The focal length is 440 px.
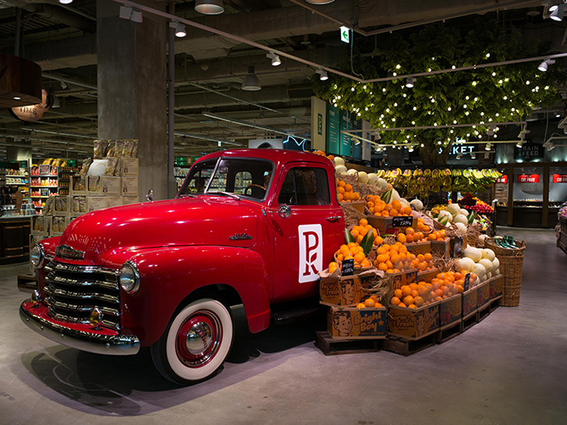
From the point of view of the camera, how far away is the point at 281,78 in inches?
616

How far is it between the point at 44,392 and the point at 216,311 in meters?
1.38

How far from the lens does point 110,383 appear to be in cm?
344

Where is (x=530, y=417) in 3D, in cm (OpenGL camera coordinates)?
(165, -137, -297)

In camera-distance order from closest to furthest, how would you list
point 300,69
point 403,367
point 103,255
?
point 103,255
point 403,367
point 300,69

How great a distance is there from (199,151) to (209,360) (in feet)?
113

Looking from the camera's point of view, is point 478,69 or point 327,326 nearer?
point 327,326

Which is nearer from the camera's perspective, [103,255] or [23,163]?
[103,255]

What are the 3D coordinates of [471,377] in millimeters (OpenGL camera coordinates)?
(1546, -1354, -3660)

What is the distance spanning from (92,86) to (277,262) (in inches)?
481

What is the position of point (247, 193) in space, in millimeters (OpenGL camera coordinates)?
(-351, 181, -4298)

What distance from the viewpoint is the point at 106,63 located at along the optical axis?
762 centimetres

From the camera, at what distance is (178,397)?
3217 millimetres

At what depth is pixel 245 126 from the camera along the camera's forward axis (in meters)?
24.9

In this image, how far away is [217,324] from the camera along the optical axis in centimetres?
362

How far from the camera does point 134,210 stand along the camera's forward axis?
355cm

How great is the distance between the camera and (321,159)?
474 centimetres

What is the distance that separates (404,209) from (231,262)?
2.95 meters

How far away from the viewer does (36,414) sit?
115 inches

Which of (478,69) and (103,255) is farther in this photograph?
(478,69)

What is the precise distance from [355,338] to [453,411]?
1.24 m

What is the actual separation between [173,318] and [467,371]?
98.4 inches

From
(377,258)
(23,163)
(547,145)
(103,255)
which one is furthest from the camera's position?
(23,163)
